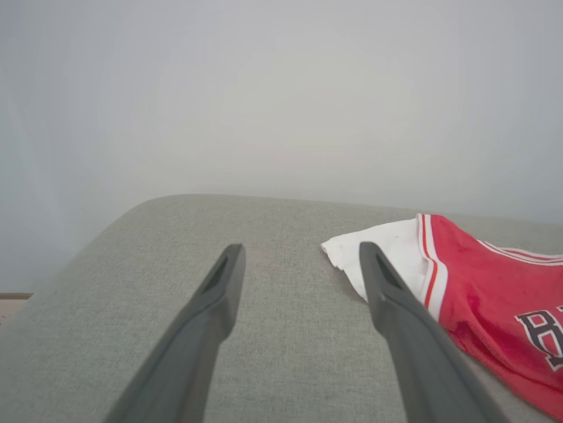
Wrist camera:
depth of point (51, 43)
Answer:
0.566 metres
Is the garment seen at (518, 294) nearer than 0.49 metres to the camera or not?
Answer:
yep
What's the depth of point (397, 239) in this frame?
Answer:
0.320 metres
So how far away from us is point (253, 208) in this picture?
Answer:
0.445 metres
